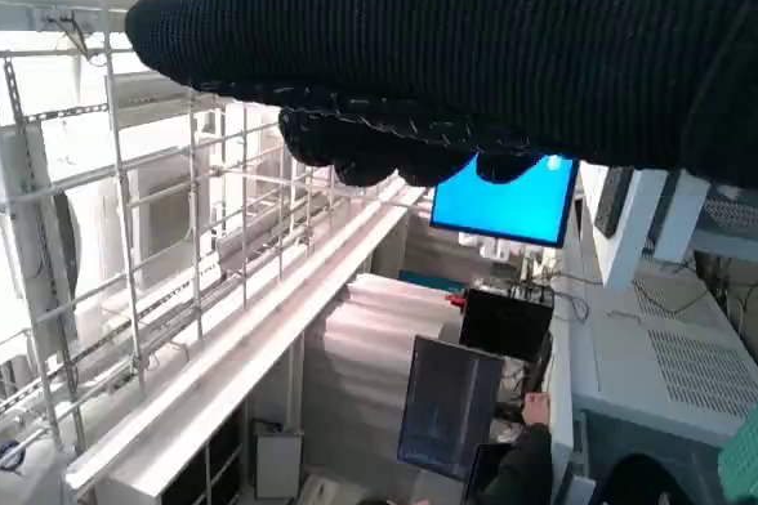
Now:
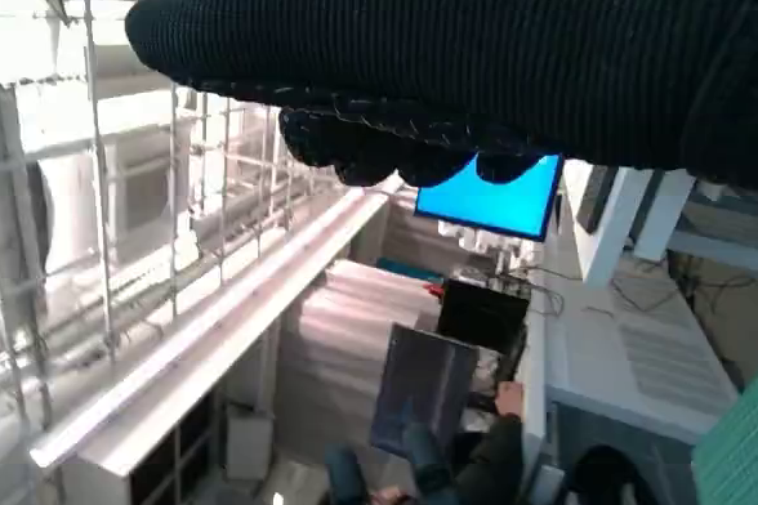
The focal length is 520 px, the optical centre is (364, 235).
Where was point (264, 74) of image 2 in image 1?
on the gripper
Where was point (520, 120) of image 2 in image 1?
on the gripper
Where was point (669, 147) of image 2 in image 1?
on the gripper
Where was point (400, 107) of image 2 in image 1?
on the gripper
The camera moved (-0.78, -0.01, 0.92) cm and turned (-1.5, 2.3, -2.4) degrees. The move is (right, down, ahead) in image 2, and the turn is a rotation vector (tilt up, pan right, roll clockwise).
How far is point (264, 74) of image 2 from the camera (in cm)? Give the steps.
Same point in image 1: it moves with the camera, so can't triangulate
Depth by eye ≈ 7.4 cm
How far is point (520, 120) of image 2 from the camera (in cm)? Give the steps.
Same point in image 1: it moves with the camera, so can't triangulate
Depth by eye ≈ 6.4 cm
